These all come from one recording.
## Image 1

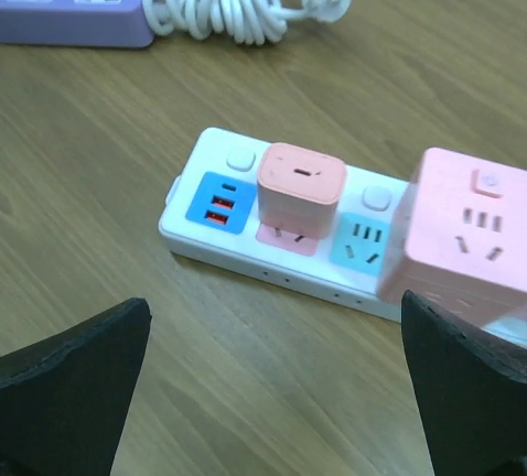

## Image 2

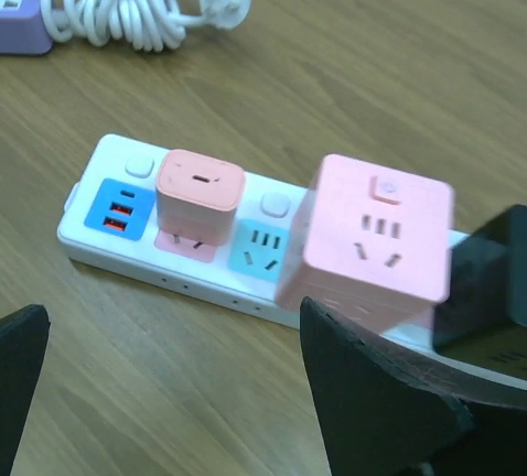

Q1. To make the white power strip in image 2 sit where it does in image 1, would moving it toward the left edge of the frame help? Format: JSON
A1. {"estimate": "no"}

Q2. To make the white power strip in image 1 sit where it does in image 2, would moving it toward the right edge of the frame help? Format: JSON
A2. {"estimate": "no"}

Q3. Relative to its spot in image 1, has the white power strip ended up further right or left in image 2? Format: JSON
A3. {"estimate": "left"}

